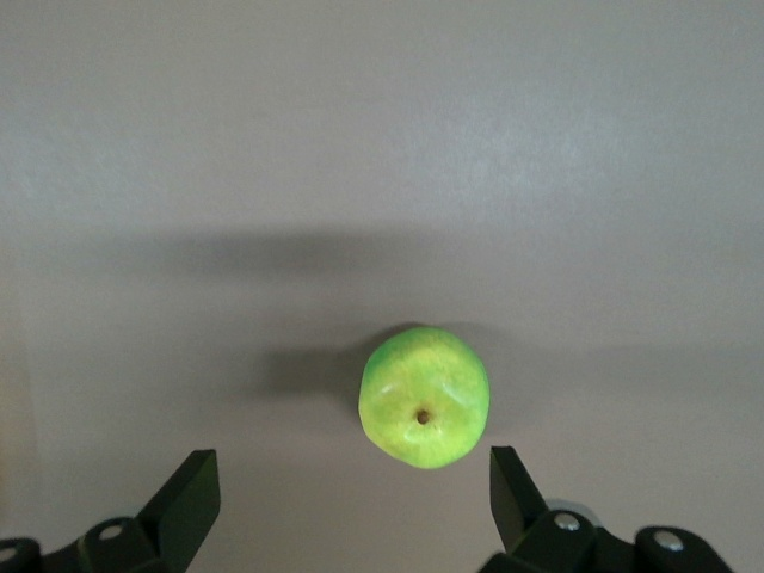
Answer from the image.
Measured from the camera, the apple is 0.251 m away.
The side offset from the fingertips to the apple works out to 0.034 m right.
